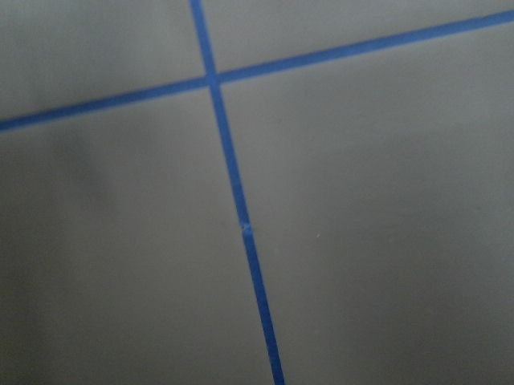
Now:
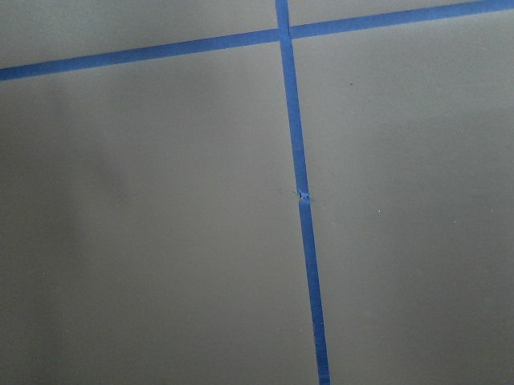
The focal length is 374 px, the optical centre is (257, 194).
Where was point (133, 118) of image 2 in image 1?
[82, 168]
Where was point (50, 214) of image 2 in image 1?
[15, 262]
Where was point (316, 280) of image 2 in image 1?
[265, 304]
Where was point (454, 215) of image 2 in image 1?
[388, 234]
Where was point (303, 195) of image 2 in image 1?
[246, 226]
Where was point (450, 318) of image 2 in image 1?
[394, 329]
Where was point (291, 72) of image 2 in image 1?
[223, 114]
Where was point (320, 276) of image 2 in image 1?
[269, 300]
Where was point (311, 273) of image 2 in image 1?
[260, 297]
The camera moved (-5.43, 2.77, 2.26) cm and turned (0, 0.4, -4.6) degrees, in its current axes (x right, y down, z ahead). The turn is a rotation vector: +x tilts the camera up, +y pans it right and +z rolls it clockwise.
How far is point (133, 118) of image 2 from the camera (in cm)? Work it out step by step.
Same point in image 1: (82, 168)
Lens distortion: small
With the camera's turn undone = (82, 168) rotated by (0, -0.4, 4.6) degrees = (81, 154)
Disparity in x = 81 - 133 = -52 px
Pixels from centre = 81 - 257 = -176 px
Depth = (focal length * move right - pixels from centre * move ahead) / disparity = (374 * (-5.43) - (-176) * 2.26) / (-52) = (-2030.82 - (-397.76)) / (-52) = -1633.06 / (-52) = 31.4 cm
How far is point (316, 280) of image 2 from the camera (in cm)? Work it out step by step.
Same point in image 1: (265, 304)
Lens distortion: small
With the camera's turn undone = (265, 304) rotated by (0, -0.4, 4.6) degrees = (254, 304)
Disparity in x = 254 - 316 = -62 px
Pixels from centre = 254 - 257 = -3 px
Depth = (focal length * move right - pixels from centre * move ahead) / disparity = (374 * (-5.43) - (-3) * 2.26) / (-62) = (-2030.82 - (-6.78)) / (-62) = -2024.04 / (-62) = 32.6 cm
